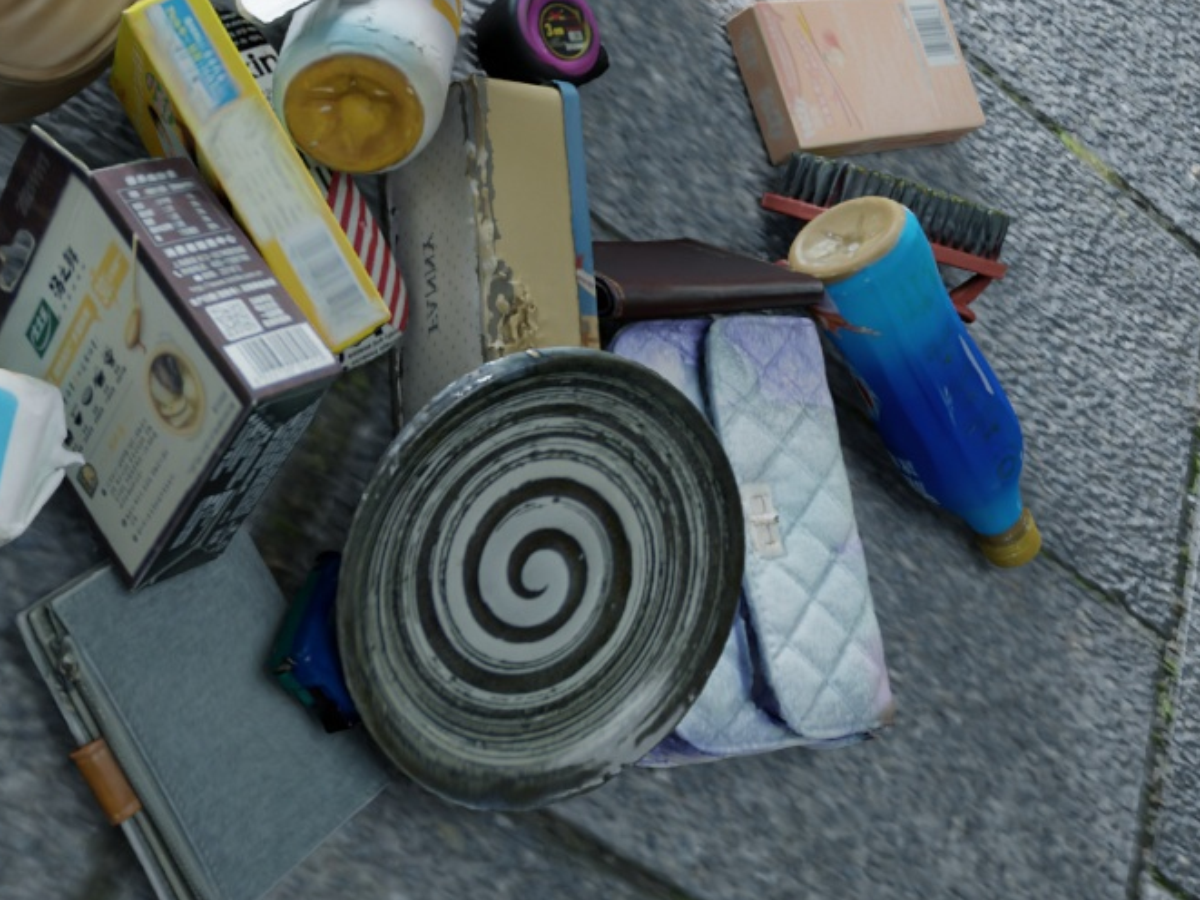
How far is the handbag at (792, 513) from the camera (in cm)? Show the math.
Edges: (735, 316), (770, 752)
Actual span ~ 19.4 cm
Span in the image = sqrt((770 - 735)**2 + (752 - 316)**2) = 437 px
Focal length ~ 1670 px
Distance from the camera = focal length * actual span / span in the image = 1670 * 19.4 / 437 = 74.1 cm
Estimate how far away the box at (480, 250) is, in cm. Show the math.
Edges: (574, 89), (399, 424)
Actual span ~ 15.9 cm
Span in the image = sqrt((574 - 399)**2 + (424 - 89)**2) = 378 px
Distance from the camera = focal length * actual span / span in the image = 1670 * 15.9 / 378 = 70.2 cm
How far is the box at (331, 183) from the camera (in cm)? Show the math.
Edges: (230, 11), (357, 369)
Actual span ~ 15.5 cm
Span in the image = sqrt((357 - 230)**2 + (369 - 11)**2) = 380 px
Distance from the camera = focal length * actual span / span in the image = 1670 * 15.5 / 380 = 68.1 cm
